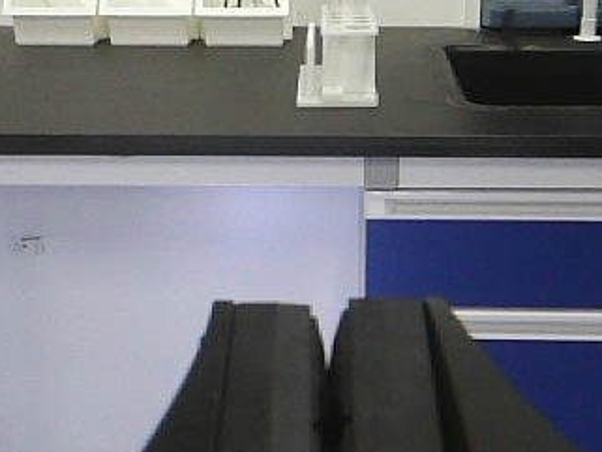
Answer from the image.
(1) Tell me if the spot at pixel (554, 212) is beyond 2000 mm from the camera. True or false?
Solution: false
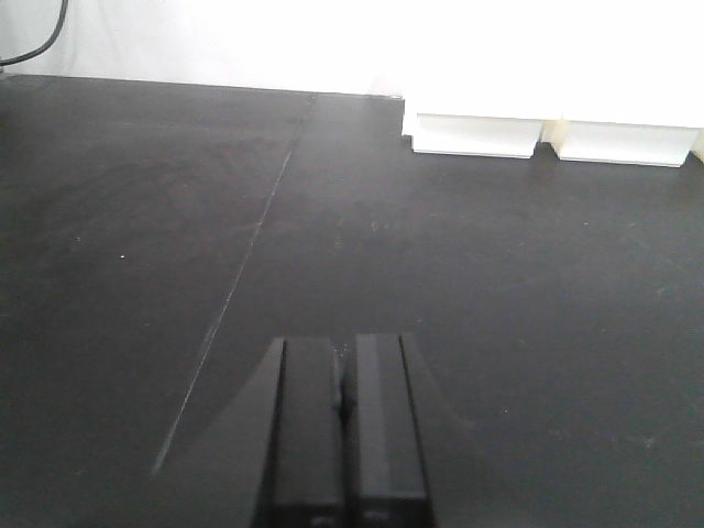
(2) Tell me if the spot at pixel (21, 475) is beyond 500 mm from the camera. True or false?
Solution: false
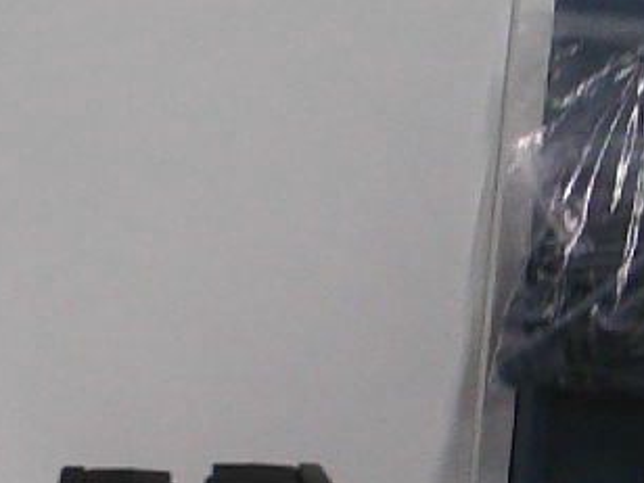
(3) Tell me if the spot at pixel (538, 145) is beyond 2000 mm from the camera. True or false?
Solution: false
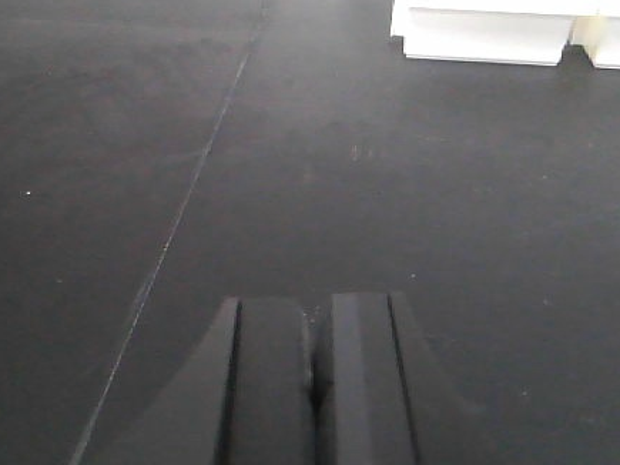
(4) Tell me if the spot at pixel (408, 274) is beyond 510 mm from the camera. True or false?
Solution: false
